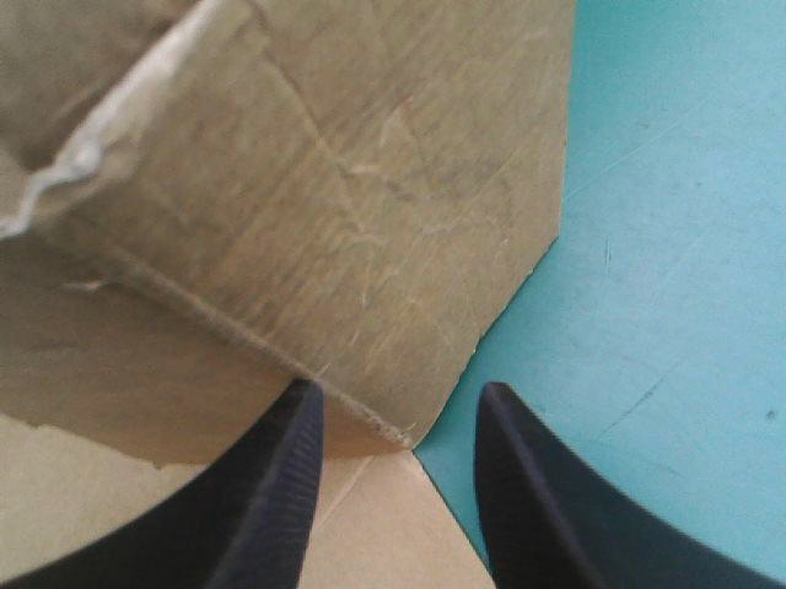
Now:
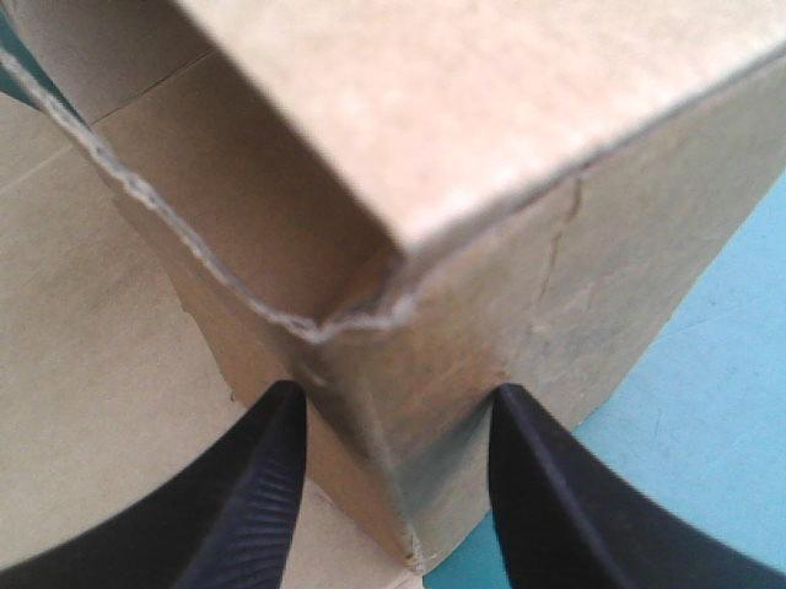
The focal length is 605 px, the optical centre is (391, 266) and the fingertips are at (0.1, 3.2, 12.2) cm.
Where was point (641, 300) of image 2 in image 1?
[495, 122]
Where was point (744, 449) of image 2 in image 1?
[696, 257]
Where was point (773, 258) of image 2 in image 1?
[701, 67]
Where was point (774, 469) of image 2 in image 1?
[728, 270]
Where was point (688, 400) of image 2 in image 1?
[633, 224]
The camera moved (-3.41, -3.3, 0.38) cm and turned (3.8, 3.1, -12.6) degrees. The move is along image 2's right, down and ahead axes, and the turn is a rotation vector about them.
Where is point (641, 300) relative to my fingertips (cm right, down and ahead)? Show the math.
Same point in image 1: (495, 122)
Lens distortion: small
With the camera's turn undone = (495, 122) rotated by (-3.8, -3.1, 12.6) degrees = (485, 186)
Parallax in x = 485 - 641 = -156 px
Pixels from centre = 485 - 391 = 94 px
Depth = (focal length * move right - pixels from centre * move ahead) / parallax = (605 * (-3.41) - 94 * 0.38) / (-156) = (-2063.05 - 35.72) / (-156) = -2098.77 / (-156) = 13.5 cm
Right of the camera = (x - centre x) * depth / focal length = (641 - 391) * 13.5 / 605 = 5.6 cm
Down from the camera = (y - centre y) * depth / focal length = (300 - 266) * 13.5 / 605 = 0.8 cm
From the fingertips = (right, down, depth) - fingertips = (5.6, 0.8, 13.5) - (0.1, 3.2, 12.2) = (5.5, -2.4, 1.3) cm
Would the fingertips close on that exact spot? no
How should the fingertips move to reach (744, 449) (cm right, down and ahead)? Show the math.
Same point in image 1: (696, 257)
Lens distortion: small
With the camera's turn undone = (696, 257) rotated by (-3.8, -3.1, 12.6) degrees = (648, 358)
Parallax in x = 648 - 744 = -96 px
Pixels from centre = 648 - 391 = 257 px
Depth = (focal length * move right - pixels from centre * move ahead) / parallax = (605 * (-3.41) - 257 * 0.38) / (-96) = (-2063.05 - 97.66) / (-96) = -2160.71 / (-96) = 22.5 cm
Right of the camera = (x - centre x) * depth / focal length = (744 - 391) * 22.5 / 605 = 13.1 cm
Down from the camera = (y - centre y) * depth / focal length = (449 - 266) * 22.5 / 605 = 6.8 cm
From the fingertips = (right, down, depth) - fingertips = (13.1, 6.8, 22.5) - (0.1, 3.2, 12.2) = (13.0, 3.6, 10.3) cm
Would the fingertips close on that exact spot? no
